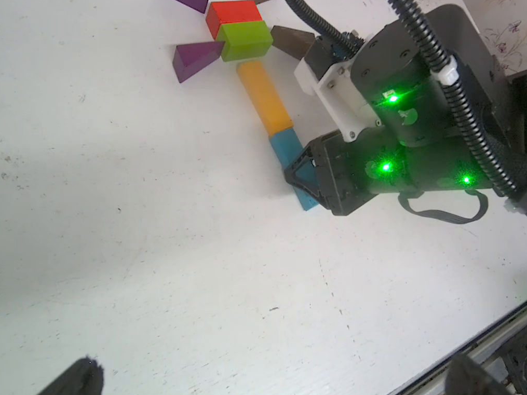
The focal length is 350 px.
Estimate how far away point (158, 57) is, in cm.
39.0
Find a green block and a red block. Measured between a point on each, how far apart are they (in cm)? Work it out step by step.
Green block: pixel (246, 37), depth ~ 41.4 cm
Red block: pixel (226, 11), depth ~ 41.4 cm
Difference in the image plane ~ 3.8 cm
Depth difference = 41.4 - 41.4 = 0.0 cm
Straight-line distance = sqrt(difference in the image plane**2 + depth difference**2) = sqrt(3.8**2 + 0.0**2) = 3.8 cm
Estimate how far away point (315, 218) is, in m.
0.401
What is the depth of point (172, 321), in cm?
30.5
